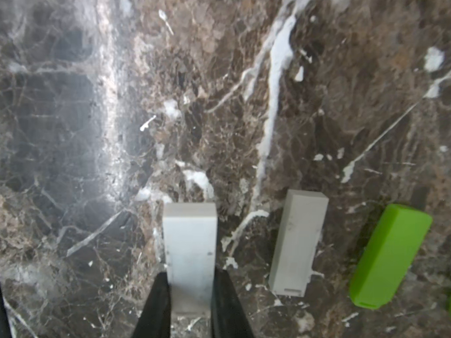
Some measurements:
would the white block-shaped usb drive at <306, 205> be more than 40 mm across
Answer: Nope.
Camera-to-white block-shaped usb drive at <306, 205> range? Answer in a sentence.
Answer: The white block-shaped usb drive at <306, 205> sits about 109 mm away.
How long is the white block-shaped usb drive at <306, 205> from one end to the other? Tell me briefly.
Answer: Maybe 57 mm.
